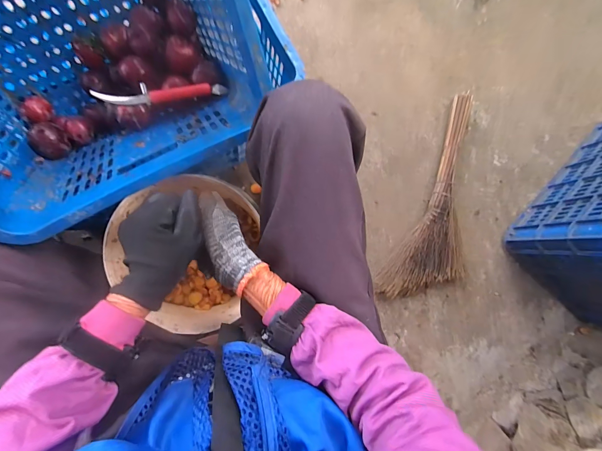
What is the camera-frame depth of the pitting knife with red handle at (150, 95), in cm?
48.1
